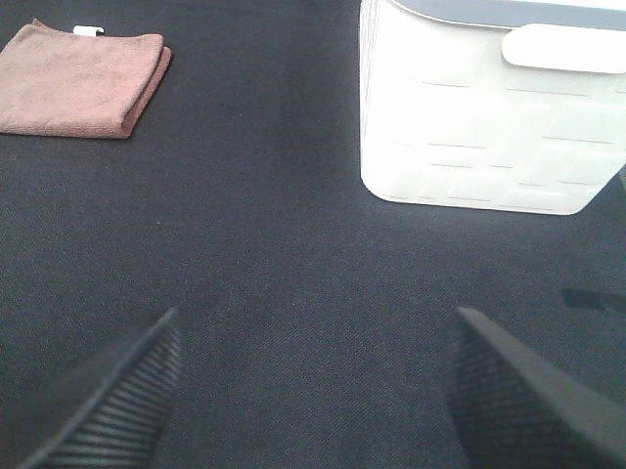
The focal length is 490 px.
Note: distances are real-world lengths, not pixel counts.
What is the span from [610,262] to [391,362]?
0.220m

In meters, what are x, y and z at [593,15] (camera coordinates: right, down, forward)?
(0.163, -0.118, 0.288)

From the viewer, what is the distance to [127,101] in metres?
0.509

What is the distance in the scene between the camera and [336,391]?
347 millimetres

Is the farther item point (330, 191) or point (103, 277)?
point (330, 191)

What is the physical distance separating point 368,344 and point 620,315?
0.679 ft

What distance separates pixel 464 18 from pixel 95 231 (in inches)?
12.99

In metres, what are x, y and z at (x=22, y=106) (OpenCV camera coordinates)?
(-0.294, -0.113, 0.500)

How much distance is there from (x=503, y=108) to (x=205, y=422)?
299 mm

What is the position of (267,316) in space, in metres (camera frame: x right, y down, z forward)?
(-0.035, 0.076, 0.379)

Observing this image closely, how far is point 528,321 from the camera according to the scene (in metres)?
0.388

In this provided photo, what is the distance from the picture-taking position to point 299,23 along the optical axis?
2.073ft

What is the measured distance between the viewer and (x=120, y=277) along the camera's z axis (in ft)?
1.293

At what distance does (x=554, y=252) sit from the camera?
430 mm

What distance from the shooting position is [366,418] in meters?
0.337

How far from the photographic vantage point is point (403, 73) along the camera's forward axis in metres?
0.339

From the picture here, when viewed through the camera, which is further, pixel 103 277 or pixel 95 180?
pixel 95 180

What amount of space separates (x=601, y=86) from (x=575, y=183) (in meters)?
0.106

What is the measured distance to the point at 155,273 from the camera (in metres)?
0.398

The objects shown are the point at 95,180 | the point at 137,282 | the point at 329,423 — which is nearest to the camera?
the point at 329,423

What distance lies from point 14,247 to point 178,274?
0.138 metres

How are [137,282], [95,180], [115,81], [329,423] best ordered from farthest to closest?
1. [115,81]
2. [95,180]
3. [137,282]
4. [329,423]

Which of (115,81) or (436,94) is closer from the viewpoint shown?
(436,94)
